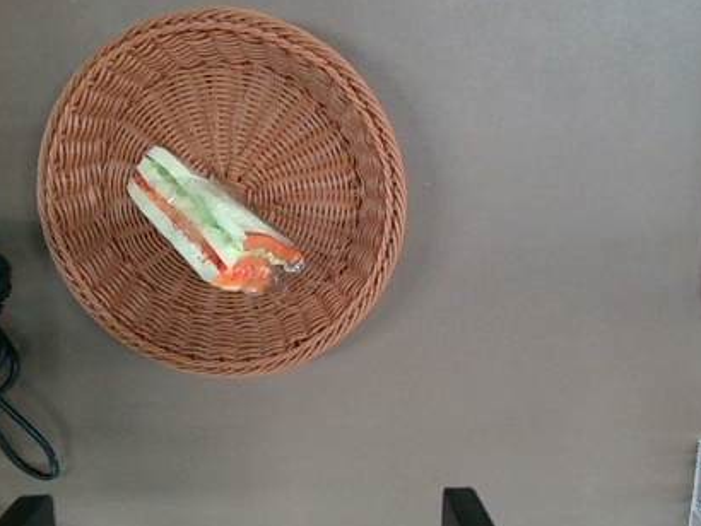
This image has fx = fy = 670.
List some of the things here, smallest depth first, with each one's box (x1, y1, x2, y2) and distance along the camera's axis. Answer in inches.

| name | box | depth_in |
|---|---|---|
| wrapped sandwich | [128, 147, 304, 294] | 18.3 |
| brown wicker basket | [38, 9, 405, 376] | 21.3 |

